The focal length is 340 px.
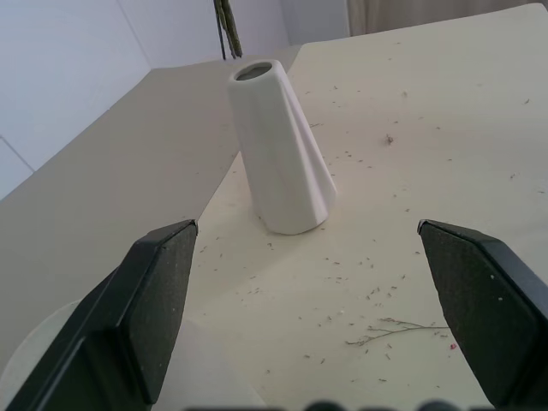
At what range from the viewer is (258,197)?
30.4 centimetres

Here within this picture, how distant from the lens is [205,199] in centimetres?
39.5

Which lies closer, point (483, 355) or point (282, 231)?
point (483, 355)

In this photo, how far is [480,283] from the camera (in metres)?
0.073

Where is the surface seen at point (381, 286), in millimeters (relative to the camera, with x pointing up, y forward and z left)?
(-59, 257, -82)

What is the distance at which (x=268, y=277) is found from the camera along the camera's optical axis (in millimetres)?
291

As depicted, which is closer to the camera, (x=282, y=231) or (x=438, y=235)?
(x=438, y=235)

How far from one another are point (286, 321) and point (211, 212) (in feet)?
0.535

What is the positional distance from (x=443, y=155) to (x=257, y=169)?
7.69 inches

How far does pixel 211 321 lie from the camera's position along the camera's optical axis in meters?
0.275

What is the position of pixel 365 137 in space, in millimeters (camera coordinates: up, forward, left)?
(85, 397, -108)

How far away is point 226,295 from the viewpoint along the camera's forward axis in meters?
0.290

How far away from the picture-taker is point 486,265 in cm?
7.1

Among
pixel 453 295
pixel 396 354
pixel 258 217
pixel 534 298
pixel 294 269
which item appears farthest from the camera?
pixel 258 217

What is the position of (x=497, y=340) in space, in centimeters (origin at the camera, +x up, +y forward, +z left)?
(-2.7, 6.8, -4.6)

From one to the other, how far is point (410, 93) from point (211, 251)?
0.328 m

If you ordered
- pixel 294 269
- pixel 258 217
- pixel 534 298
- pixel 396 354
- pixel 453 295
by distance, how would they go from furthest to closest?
pixel 258 217 > pixel 294 269 > pixel 396 354 > pixel 453 295 > pixel 534 298

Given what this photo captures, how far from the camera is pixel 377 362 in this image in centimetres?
21.9

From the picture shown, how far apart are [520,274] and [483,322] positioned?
14 millimetres

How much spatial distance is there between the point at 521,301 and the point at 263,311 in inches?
8.83

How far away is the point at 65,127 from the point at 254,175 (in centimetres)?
54.7

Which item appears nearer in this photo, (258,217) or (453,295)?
(453,295)

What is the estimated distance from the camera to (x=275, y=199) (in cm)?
29.5
